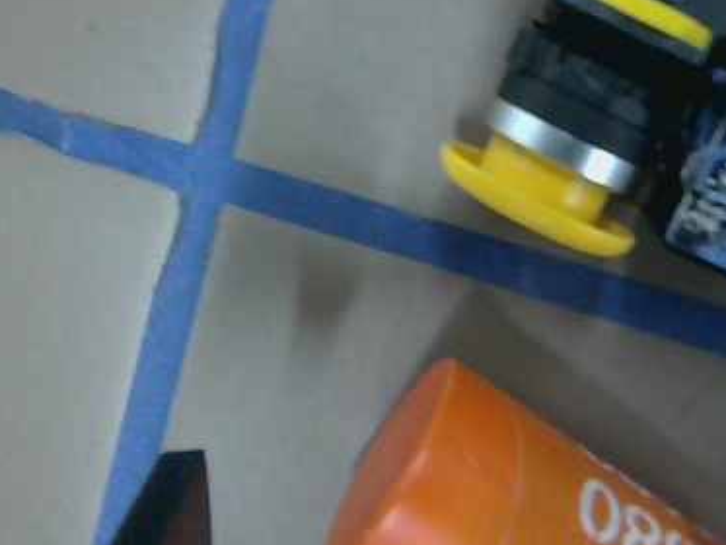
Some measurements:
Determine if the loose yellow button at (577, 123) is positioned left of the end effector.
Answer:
no
